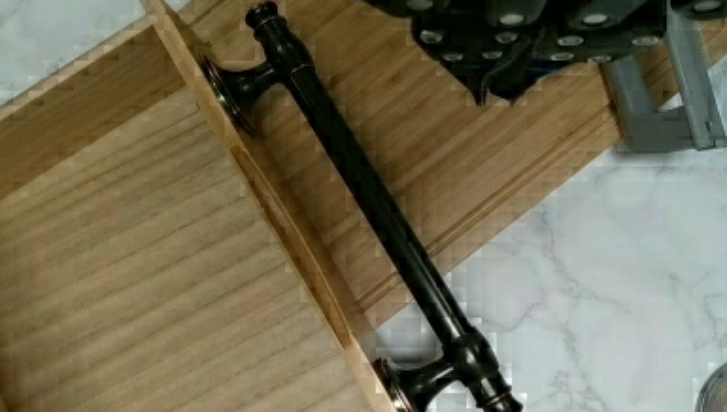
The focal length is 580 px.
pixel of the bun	bun not found
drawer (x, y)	(129, 297)
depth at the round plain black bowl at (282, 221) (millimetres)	not in the image
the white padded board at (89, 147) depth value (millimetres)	not in view
